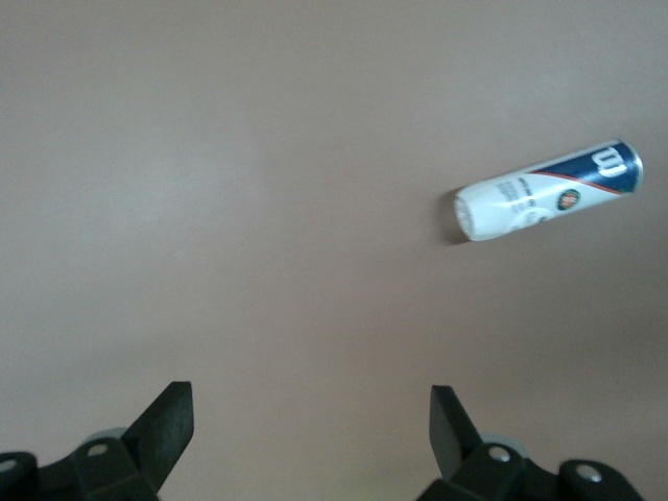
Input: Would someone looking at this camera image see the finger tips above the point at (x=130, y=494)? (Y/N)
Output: Y
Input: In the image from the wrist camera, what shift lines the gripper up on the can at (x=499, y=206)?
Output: 20.9cm to the right; 9.3cm up
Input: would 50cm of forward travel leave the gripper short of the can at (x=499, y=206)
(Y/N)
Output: N
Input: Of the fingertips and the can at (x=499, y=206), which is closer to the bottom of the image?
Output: the fingertips
